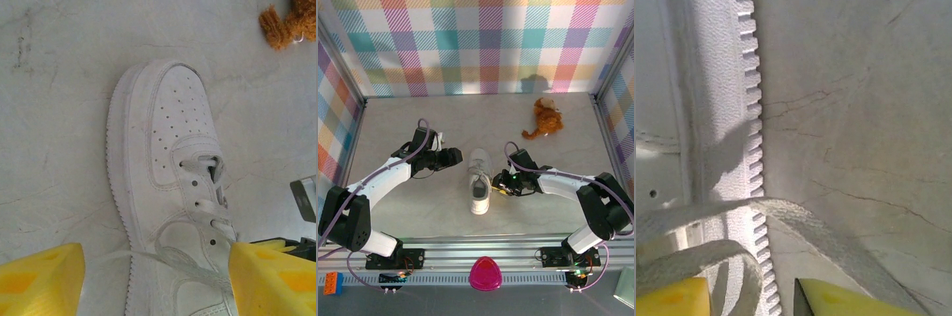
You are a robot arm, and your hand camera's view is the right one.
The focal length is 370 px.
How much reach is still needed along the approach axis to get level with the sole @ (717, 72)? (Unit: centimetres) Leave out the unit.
2.9
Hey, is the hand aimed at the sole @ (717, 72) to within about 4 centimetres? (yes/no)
No
